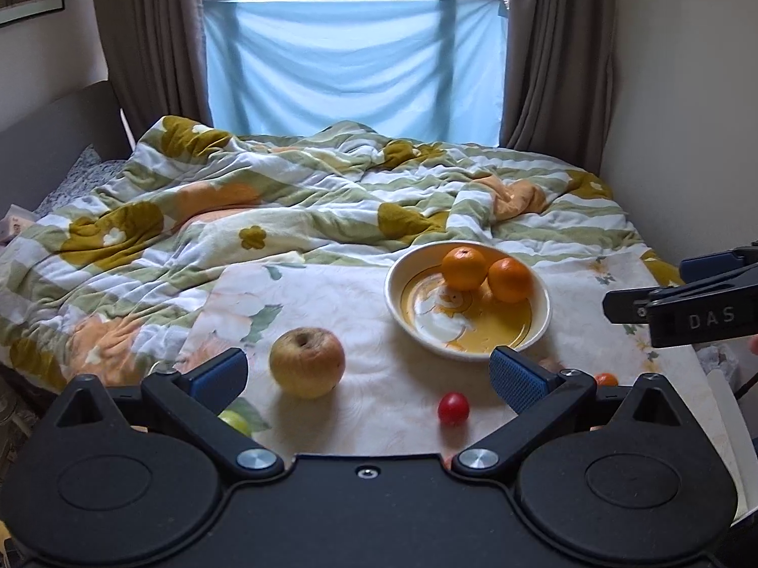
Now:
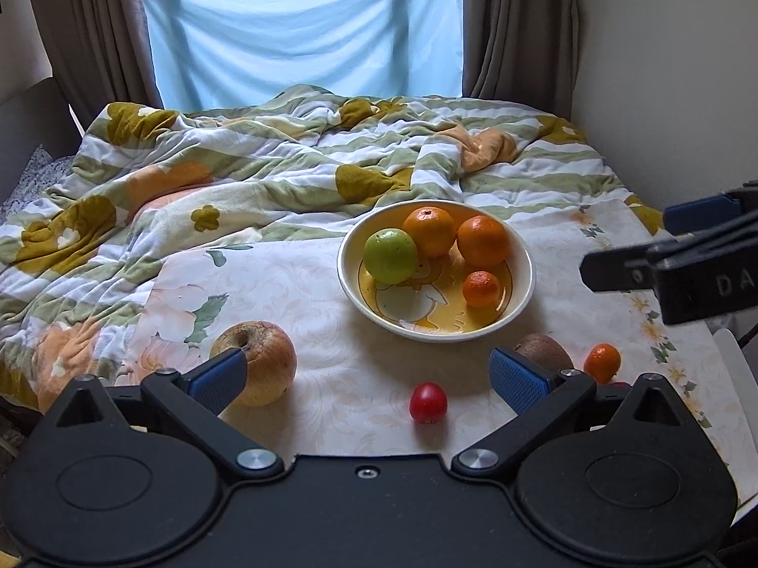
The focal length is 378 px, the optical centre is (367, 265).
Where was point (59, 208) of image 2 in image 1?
[107, 208]
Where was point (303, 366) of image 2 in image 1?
[349, 370]
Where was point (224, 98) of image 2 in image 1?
[273, 125]
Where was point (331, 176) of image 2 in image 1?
[374, 212]
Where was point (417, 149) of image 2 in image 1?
[454, 194]
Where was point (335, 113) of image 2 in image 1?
[379, 153]
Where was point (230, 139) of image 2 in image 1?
[280, 166]
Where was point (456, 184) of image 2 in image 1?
[488, 230]
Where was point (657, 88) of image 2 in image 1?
[681, 148]
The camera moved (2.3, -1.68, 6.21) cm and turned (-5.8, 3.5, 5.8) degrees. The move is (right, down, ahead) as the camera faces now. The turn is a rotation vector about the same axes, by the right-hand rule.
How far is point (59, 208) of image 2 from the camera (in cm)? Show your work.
Match in image 1: (107, 208)
Lens distortion: too large to triangulate
Depth by eye ≈ 77.2 cm
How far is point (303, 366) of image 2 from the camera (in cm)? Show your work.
Match in image 1: (349, 370)
Lens distortion: small
With the camera's turn undone = (349, 370) rotated by (5.8, -3.5, -5.8) degrees = (335, 333)
Disparity in y = 333 - 366 = -33 px
Pixels from centre = 333 - 265 = 68 px
Depth = (focal length × move down - pixels from centre × move ahead) / disparity = (378 × (-1.68) - 68 × 6.21) / (-33) = (-635.04 - 422.28) / (-33) = -1057.32 / (-33) = 32.0 cm
